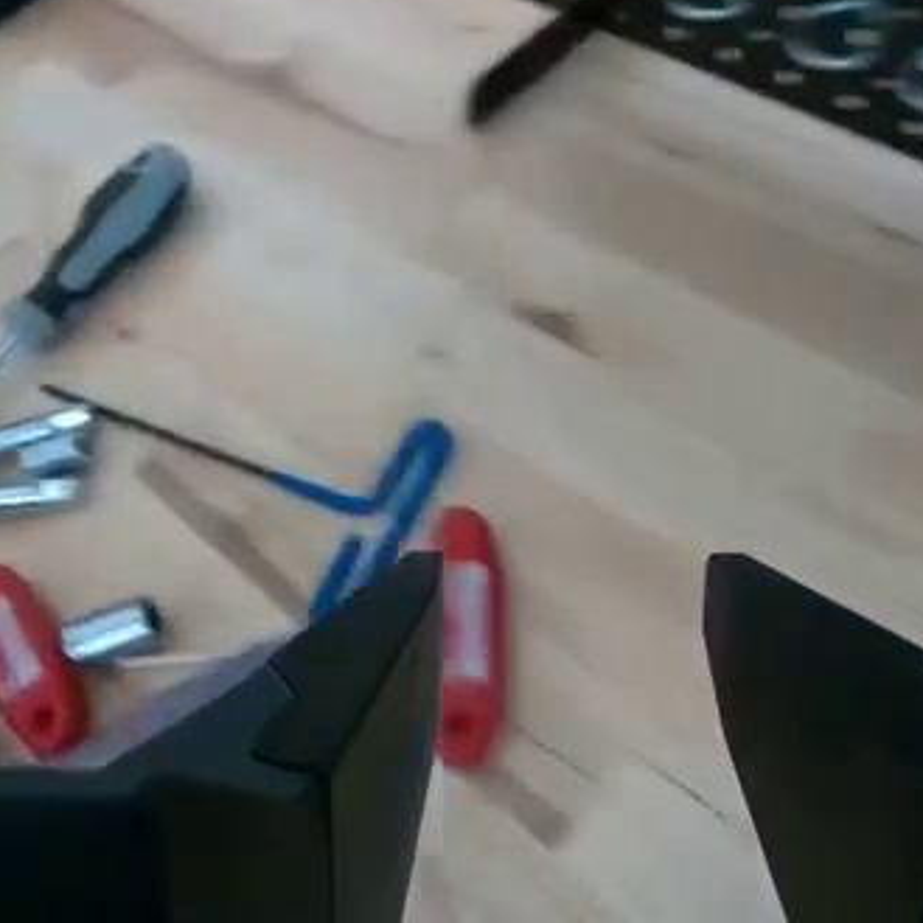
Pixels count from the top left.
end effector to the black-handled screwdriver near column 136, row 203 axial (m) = 0.29
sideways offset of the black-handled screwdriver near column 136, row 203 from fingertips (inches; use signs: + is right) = -6
